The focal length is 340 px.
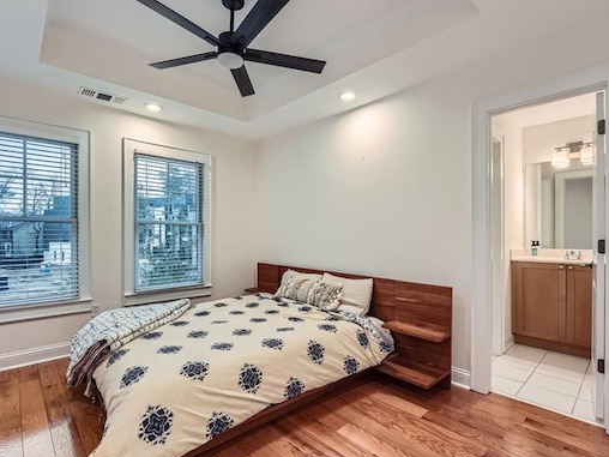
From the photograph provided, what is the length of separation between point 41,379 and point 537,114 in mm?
5337

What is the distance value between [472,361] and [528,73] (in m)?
2.13

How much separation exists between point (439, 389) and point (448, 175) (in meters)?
1.69

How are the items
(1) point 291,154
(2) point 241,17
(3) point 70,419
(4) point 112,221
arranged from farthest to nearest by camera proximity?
(1) point 291,154 → (4) point 112,221 → (2) point 241,17 → (3) point 70,419

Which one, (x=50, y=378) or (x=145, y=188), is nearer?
(x=50, y=378)

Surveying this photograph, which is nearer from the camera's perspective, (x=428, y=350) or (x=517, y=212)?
(x=428, y=350)

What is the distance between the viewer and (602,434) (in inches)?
81.9

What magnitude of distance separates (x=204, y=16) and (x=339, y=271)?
8.42ft

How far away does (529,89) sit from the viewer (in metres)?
2.44

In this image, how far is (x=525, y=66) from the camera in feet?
8.07

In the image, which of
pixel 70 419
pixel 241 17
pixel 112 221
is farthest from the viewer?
pixel 112 221

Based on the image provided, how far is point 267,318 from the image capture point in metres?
2.81

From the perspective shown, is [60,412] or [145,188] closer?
[60,412]

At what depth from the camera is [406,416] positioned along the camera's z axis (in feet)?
7.33

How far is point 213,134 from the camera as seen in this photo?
4.26 metres

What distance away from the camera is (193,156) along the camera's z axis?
4.05 m

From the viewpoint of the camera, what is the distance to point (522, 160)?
4.13m

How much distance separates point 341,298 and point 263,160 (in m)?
2.37

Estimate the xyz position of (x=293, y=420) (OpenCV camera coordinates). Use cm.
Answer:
(-8, 125, 216)

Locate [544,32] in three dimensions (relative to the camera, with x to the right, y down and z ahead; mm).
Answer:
(1574, -1283, 2333)

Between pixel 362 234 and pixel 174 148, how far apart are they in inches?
93.3

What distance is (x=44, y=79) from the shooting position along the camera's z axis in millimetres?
2811

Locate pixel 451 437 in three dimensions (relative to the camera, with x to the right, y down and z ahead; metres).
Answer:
(0.87, 1.24, 2.02)
